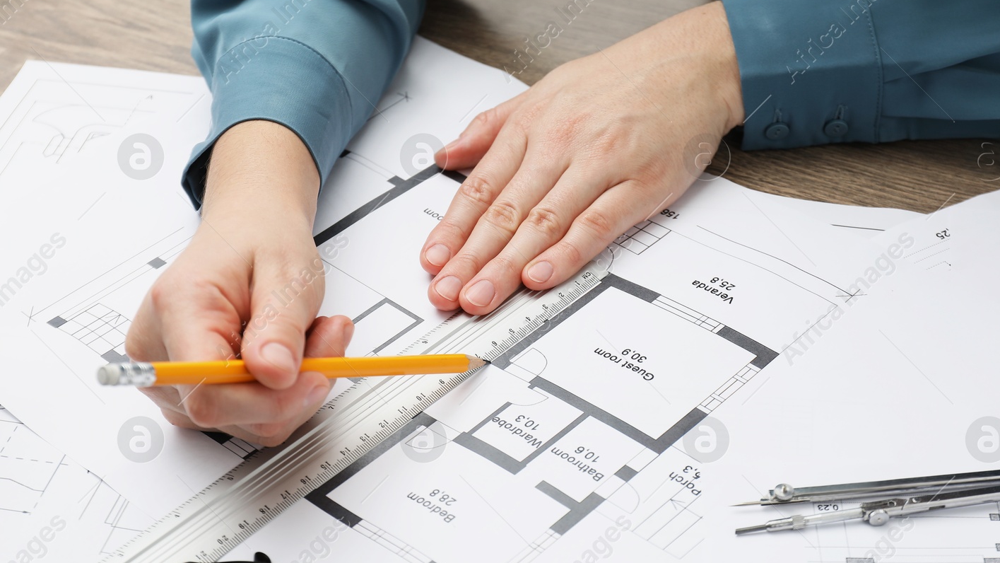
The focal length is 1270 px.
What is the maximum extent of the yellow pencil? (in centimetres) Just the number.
15.5
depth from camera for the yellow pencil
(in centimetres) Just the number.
54.0
